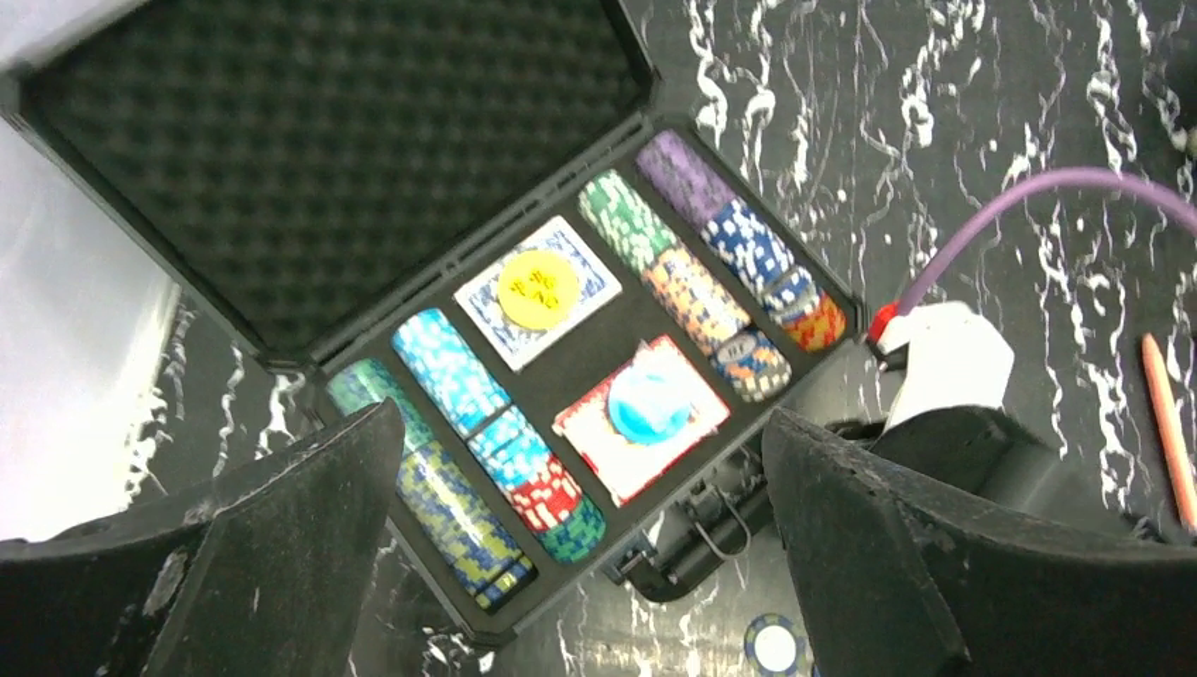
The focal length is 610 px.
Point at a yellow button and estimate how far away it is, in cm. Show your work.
Pixel: (538, 278)
Opposite edges: (498, 289), (579, 289)
Size in pixels = 579 - 498 = 81 px
Real size ≈ 5.1 cm
Distance = focal length · real size / size in pixels = 610 · 5.1 / 81 = 38.4 cm
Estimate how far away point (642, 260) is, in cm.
39.9
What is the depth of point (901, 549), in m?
0.085
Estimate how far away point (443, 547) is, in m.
0.361
